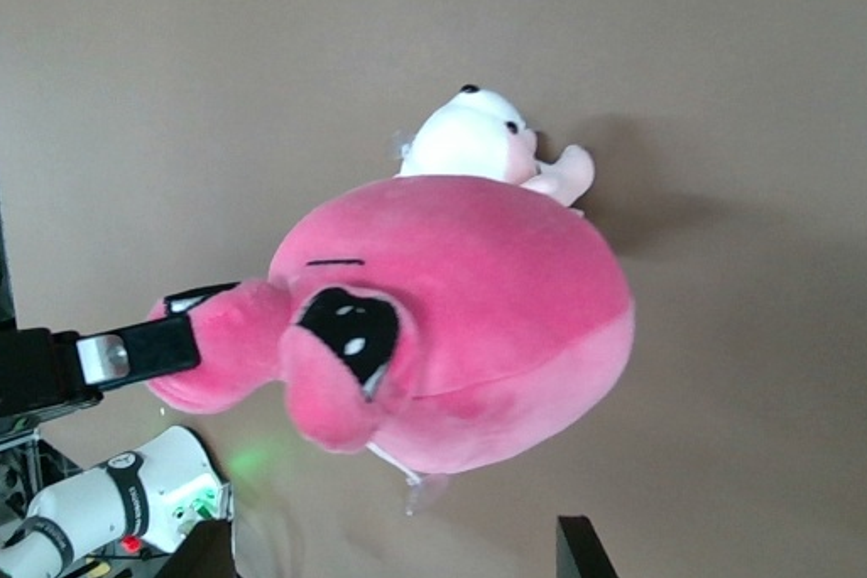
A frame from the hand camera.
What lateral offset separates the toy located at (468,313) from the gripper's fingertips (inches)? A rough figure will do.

1 right

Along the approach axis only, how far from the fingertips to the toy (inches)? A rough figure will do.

3

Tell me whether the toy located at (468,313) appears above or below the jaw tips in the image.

above

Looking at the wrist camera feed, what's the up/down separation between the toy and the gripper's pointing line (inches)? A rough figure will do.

2 up

